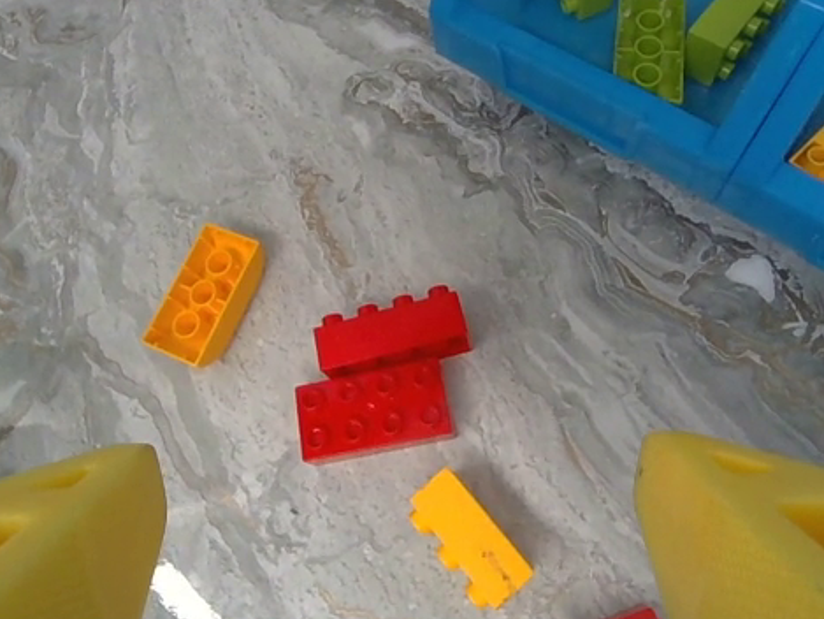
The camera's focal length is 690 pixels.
For a two-finger grasp, how wide is the yellow lego brick at [477, 547]? Tell me briefly.
Answer:
The real-world width of the yellow lego brick at [477, 547] is close to 0.024 meters.
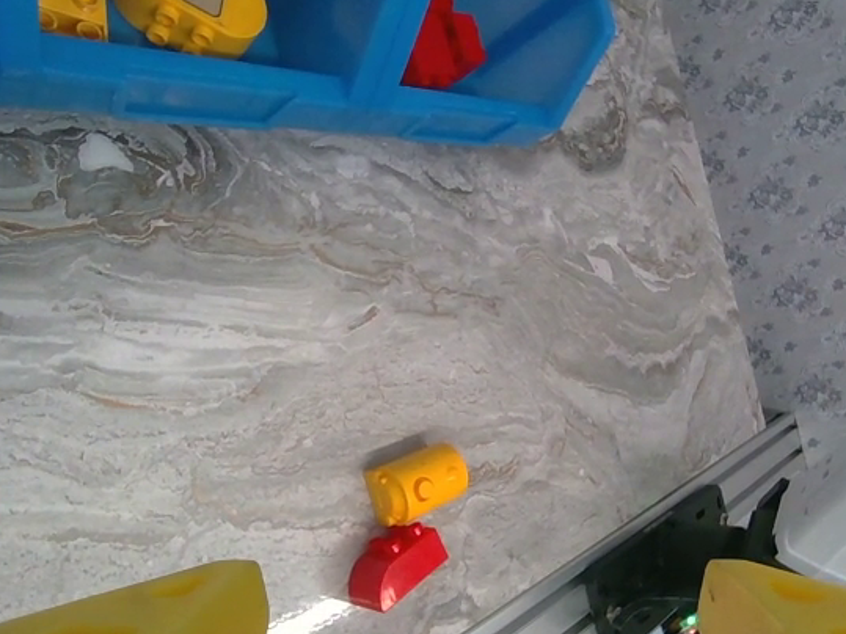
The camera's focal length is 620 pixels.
For a two-finger grasp, how wide is the yellow-orange lego at [426, 479]? Tell me briefly.
Answer:
The real-world width of the yellow-orange lego at [426, 479] is close to 0.031 meters.
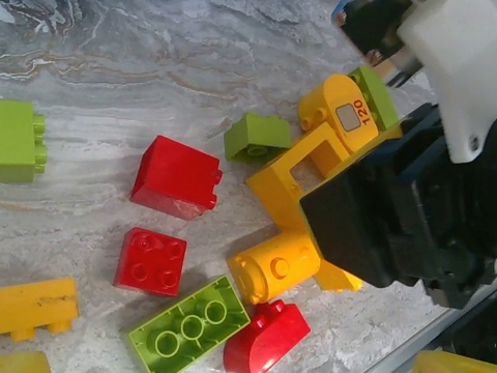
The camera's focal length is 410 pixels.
For a two-finger grasp, how wide is the green brick at [172, 340]? Tell me briefly.
Answer:
The real-world width of the green brick at [172, 340] is close to 0.031 meters.
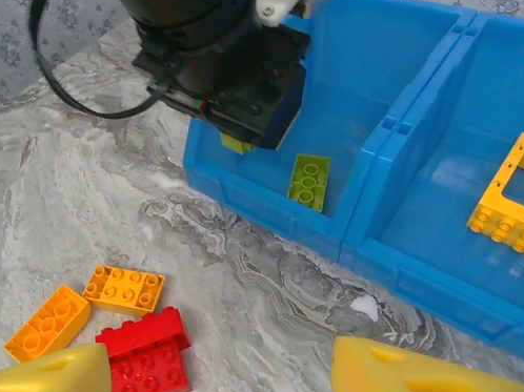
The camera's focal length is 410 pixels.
For a two-finger grasp, how wide is the yellow brick at [119, 290]? Tell me briefly.
Answer:
The real-world width of the yellow brick at [119, 290] is close to 0.034 meters.
